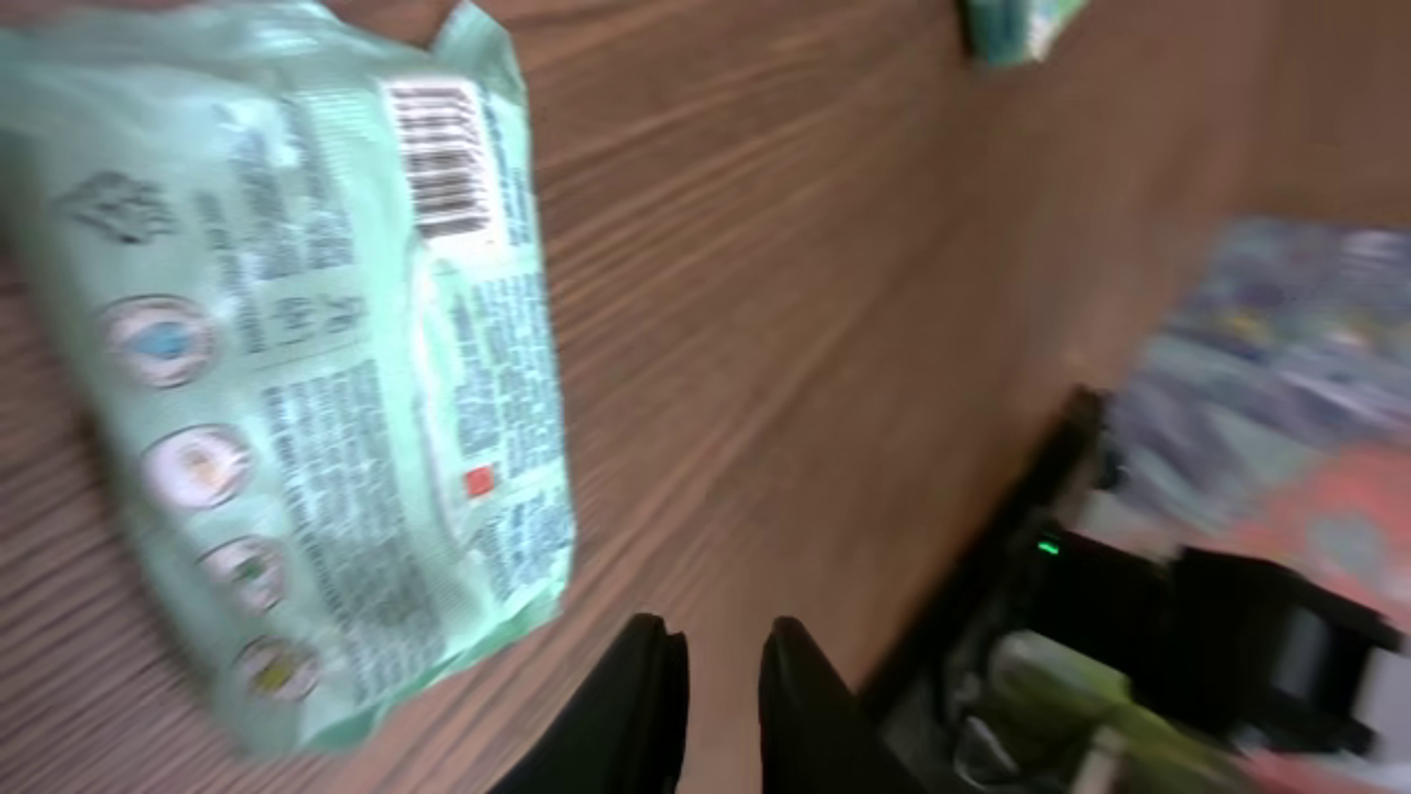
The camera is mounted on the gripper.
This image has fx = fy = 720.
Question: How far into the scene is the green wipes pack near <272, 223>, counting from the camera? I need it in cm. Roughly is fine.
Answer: 10

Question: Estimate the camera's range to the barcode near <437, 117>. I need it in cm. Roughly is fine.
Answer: 12

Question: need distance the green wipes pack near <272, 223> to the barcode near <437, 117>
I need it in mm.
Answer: 32

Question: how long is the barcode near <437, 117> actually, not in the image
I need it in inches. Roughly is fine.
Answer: 1

